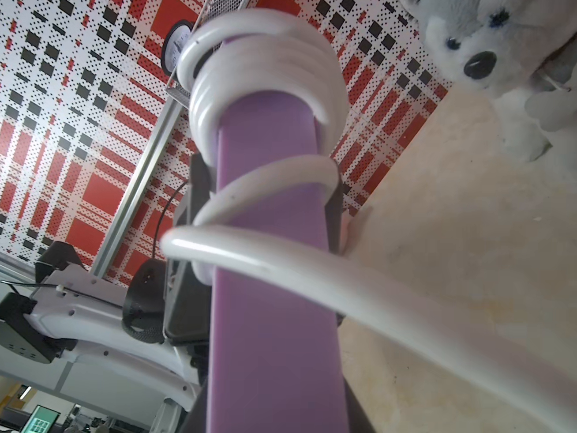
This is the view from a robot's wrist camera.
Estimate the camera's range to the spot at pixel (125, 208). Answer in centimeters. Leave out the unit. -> 63.5
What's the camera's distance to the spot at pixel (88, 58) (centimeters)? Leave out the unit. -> 55.1
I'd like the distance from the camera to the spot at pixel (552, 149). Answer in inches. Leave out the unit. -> 11.2
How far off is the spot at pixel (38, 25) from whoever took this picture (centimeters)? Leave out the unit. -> 52.7
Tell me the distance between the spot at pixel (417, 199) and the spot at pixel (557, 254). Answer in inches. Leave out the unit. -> 8.8
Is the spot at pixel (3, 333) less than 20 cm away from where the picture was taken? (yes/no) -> No.
